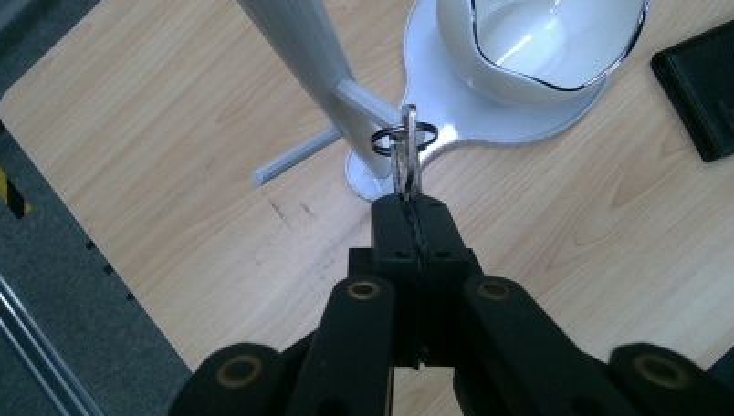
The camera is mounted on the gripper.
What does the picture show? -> A black gripper holds a key ring over a light wooden table with a grey stand, a white bowl-like dish and a black wallet-like item on it.
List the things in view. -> Gripper, key ring, grey stand, white bowl-like dish, pale spoon-shaped plate, black wallet-like item, table
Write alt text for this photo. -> A black robot gripper holds a key ring above a wooden table.
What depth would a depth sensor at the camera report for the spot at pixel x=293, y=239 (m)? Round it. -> 0.34 m
